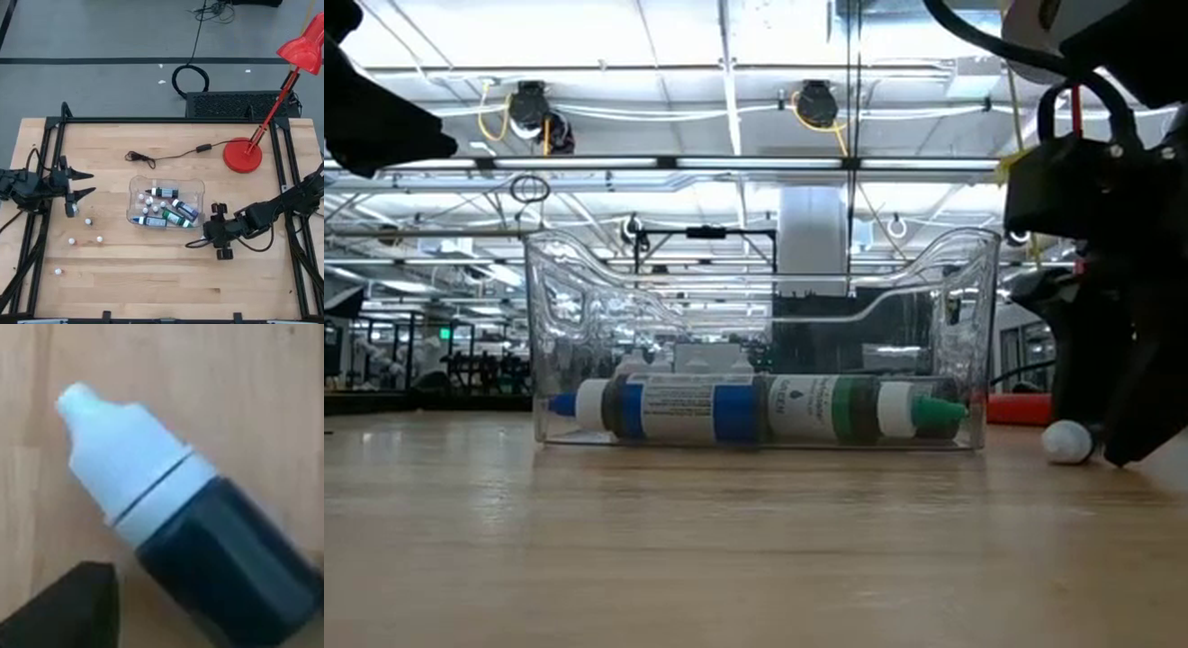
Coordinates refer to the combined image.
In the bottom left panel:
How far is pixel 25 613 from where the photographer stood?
0.081 metres

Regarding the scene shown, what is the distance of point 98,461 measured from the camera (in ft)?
0.329

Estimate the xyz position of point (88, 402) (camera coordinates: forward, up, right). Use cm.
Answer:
(10.4, 1.3, -1.1)

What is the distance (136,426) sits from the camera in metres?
0.101

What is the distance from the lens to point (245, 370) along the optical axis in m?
0.109

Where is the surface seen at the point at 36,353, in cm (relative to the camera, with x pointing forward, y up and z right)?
(10.8, 2.1, -2.0)

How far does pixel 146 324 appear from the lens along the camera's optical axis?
11.0cm

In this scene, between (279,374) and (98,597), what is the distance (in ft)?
0.157

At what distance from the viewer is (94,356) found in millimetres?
109

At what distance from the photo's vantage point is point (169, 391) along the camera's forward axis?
0.108 meters

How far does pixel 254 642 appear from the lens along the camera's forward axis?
0.319 ft

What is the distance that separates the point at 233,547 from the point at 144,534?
13 millimetres
